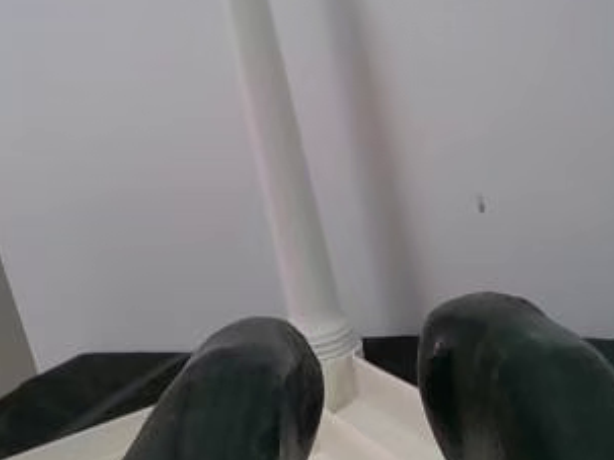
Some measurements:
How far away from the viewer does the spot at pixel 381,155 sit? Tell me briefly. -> Looks like 62.7 centimetres.
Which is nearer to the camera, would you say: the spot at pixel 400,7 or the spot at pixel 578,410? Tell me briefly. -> The spot at pixel 578,410 sits closer.
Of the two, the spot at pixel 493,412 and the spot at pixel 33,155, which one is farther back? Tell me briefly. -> That's the spot at pixel 33,155.
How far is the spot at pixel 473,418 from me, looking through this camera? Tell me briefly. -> About 8.3 centimetres.
